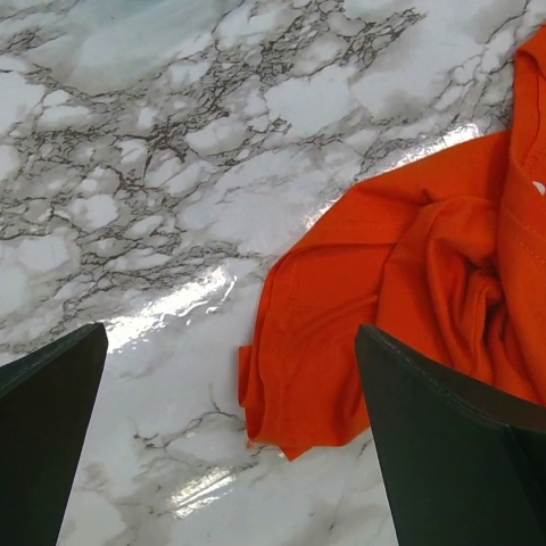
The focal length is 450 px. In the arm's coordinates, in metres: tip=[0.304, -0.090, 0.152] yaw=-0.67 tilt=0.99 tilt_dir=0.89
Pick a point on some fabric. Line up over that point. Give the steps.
Fabric: pixel (469, 250)
Spot straight below the gripper: (234, 332)
Offset right in the image ≈ 0.136 m
Offset up in the image ≈ 0.046 m
Image right, in the arm's axes = (cos(yaw), sin(yaw)) = (cos(-0.67), sin(-0.67)) = (0.784, -0.621)
Image up, in the arm's axes = (-sin(yaw), cos(yaw)) = (0.621, 0.784)
Move = offset right * image right + offset up * image up = 0.136 * (0.784, -0.621) + 0.046 * (0.621, 0.784) = (0.135, -0.048) m
Target = tip + move = (0.304, -0.090) + (0.135, -0.048) = (0.439, -0.138) m
Distance to move = sqrt(0.135^2 + (-0.048)^2) = 0.143 m
Lined up before moving (within 0.02 m)? 0.143 >= 0.02, so no
